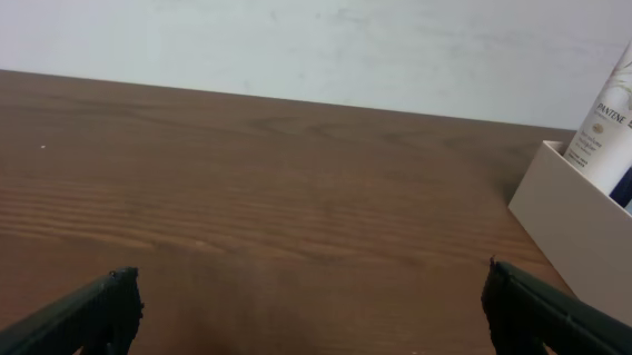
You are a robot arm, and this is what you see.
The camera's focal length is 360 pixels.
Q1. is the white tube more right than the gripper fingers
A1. Yes

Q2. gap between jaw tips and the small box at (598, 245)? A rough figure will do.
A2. About 0.32 meters.

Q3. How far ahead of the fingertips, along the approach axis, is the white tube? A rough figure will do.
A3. It's 0.22 meters.

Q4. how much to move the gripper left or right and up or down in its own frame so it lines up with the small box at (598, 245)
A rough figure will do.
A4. Move the gripper 0.25 meters right and 0.13 meters down.

